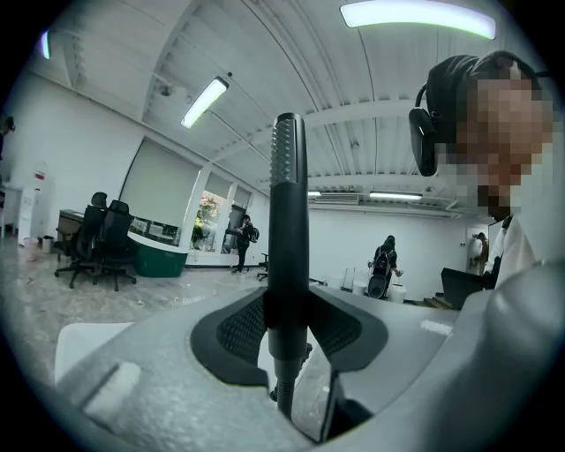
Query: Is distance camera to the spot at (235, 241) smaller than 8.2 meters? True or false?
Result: True
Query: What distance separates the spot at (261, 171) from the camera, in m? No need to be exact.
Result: 3.6
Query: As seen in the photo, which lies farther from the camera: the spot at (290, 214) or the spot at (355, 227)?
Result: spot at (355, 227)
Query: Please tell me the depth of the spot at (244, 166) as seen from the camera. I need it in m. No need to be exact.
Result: 3.4
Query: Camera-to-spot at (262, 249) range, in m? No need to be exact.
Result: 4.9
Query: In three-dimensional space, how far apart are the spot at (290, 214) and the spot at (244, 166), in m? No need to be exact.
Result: 3.8
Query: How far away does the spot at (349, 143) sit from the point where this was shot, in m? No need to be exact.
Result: 1.9
